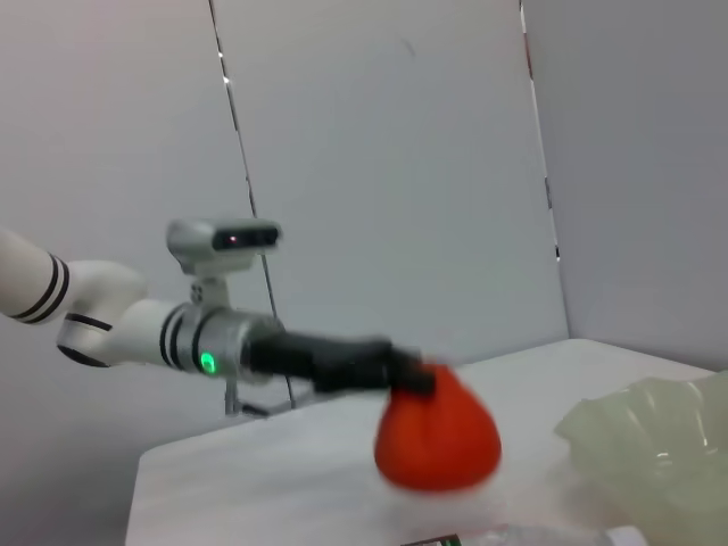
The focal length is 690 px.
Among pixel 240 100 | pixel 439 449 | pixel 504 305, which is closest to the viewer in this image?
pixel 439 449

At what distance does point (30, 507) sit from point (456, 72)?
74.1 centimetres

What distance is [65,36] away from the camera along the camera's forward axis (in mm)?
763

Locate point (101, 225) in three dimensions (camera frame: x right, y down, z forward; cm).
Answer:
(-30.8, -5.6, 79.1)

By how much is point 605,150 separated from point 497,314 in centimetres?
26.0

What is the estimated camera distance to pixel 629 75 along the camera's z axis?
763 mm

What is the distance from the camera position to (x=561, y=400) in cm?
73.4

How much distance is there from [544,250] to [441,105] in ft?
0.813

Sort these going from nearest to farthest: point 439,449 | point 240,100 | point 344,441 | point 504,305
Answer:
point 439,449 → point 344,441 → point 240,100 → point 504,305

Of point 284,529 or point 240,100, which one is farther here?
point 240,100

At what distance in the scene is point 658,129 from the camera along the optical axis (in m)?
0.741

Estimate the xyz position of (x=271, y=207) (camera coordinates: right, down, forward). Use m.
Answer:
(-0.124, -0.083, 0.847)

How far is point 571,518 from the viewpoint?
0.487m

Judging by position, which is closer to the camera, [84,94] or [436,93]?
[84,94]

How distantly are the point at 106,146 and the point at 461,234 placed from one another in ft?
1.484

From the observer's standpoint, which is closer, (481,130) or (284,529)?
(284,529)

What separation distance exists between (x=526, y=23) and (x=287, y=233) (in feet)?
1.383

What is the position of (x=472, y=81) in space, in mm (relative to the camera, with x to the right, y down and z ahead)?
(132, -254, 908)

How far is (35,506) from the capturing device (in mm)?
803

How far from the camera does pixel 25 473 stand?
0.797m

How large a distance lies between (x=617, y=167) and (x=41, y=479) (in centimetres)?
76.1

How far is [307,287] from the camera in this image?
34.25 inches

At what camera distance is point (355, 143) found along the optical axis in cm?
87.0
